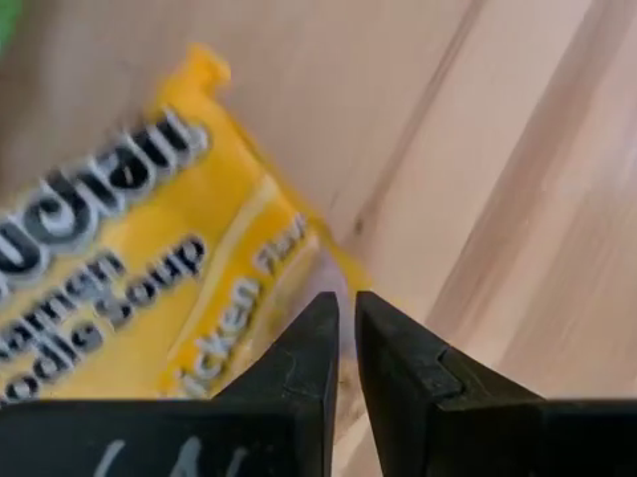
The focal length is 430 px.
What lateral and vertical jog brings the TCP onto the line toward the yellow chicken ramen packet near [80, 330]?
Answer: 0.071 m to the left, then 0.006 m down
